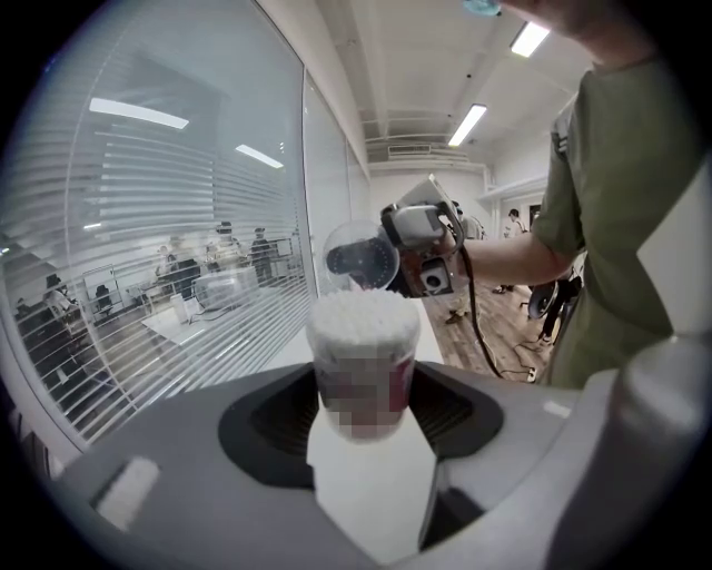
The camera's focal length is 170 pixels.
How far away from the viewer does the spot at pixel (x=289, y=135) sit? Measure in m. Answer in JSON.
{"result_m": 0.629}
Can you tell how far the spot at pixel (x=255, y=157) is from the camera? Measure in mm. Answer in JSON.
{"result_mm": 473}
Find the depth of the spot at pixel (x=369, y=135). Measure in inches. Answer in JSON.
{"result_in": 114.2}
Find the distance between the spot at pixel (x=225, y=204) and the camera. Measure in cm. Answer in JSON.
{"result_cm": 39.8}
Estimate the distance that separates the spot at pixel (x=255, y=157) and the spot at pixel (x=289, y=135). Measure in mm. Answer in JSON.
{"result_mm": 310}
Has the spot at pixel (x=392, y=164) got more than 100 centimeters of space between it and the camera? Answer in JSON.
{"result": true}
